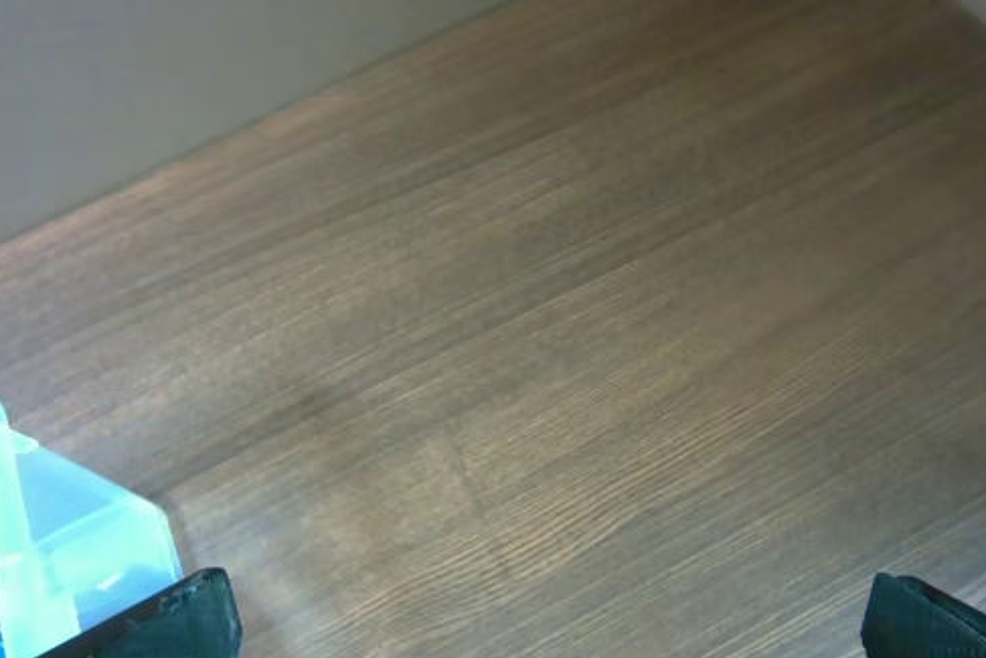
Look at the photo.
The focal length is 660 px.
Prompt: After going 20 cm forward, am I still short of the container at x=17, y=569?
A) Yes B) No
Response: B

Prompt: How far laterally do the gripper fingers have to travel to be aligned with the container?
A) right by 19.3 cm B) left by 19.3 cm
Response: B

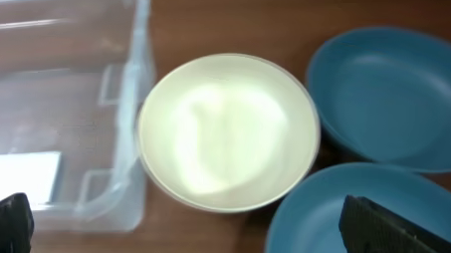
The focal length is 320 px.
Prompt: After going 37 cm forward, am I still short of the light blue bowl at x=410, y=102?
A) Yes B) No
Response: B

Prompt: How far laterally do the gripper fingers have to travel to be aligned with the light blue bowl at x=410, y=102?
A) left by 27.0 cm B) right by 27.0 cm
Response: B

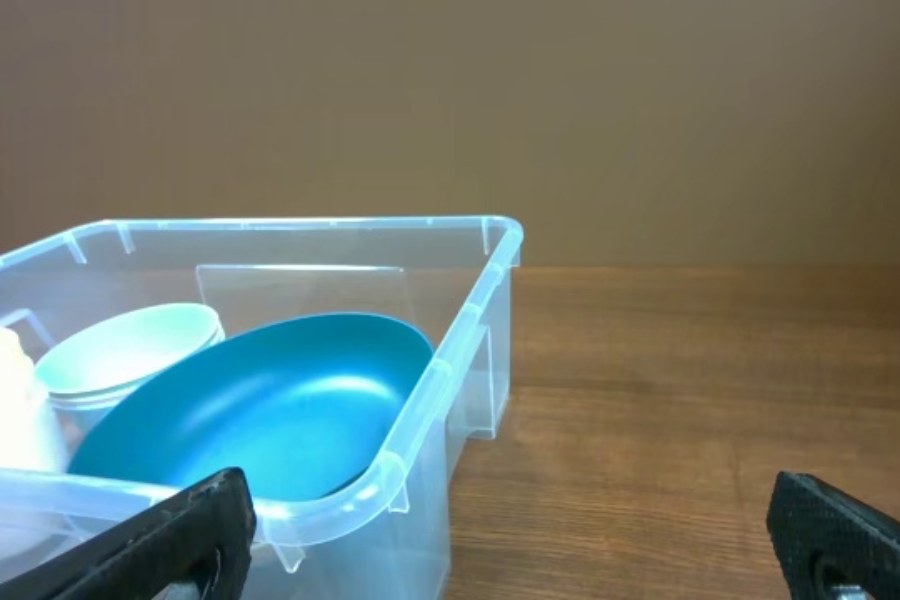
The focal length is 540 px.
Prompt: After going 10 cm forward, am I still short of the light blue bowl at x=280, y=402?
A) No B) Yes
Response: B

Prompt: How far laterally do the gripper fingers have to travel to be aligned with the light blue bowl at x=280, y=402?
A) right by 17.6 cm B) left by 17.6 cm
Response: B

